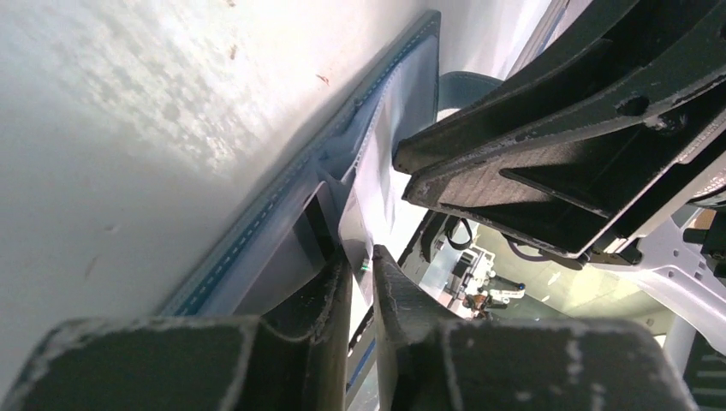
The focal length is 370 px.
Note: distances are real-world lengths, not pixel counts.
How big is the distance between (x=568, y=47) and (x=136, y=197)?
165 millimetres

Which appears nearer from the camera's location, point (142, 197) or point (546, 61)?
point (142, 197)

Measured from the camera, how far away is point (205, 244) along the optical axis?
0.091m

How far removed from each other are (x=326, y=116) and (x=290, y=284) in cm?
6.0

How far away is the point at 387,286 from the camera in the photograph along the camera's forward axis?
9.6 cm

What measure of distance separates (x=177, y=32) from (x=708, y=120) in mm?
158

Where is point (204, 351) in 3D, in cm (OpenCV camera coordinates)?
(-1.4, 1.3, 3.2)

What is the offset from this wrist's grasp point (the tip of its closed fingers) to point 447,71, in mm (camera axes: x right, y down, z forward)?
(44, -88, 42)

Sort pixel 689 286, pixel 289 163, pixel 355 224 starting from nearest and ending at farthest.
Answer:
pixel 289 163, pixel 355 224, pixel 689 286

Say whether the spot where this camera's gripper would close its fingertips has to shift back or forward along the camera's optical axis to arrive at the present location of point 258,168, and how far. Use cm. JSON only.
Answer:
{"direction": "back", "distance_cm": 5.4}

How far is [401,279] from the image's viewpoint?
0.102 m

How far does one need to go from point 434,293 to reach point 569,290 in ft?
14.597

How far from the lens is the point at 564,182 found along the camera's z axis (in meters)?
0.150

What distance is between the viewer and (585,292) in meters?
4.289

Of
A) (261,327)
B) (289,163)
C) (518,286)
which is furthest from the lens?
(518,286)

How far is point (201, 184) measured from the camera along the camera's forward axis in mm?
81

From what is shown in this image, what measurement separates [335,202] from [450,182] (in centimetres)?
4.6

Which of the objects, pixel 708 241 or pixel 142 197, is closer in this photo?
pixel 142 197

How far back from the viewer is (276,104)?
91mm

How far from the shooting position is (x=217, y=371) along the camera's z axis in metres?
0.031

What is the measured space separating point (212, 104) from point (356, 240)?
8.2 centimetres

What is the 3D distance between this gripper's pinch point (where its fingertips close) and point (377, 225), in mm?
23

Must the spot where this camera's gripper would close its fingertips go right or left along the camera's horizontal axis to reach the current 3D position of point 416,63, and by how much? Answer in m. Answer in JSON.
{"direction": "right", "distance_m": 0.021}

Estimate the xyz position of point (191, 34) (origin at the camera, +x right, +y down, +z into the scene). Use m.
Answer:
(-0.030, -0.030, 0.064)

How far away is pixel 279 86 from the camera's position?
0.089 m

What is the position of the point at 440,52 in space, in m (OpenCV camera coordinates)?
(0.035, -0.071, 0.168)

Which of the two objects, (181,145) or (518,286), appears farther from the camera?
(518,286)
